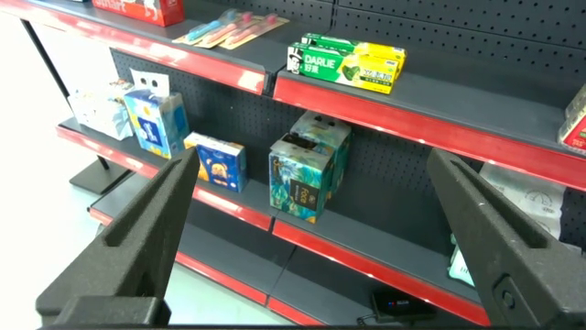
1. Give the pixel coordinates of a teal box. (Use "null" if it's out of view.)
(302, 182)
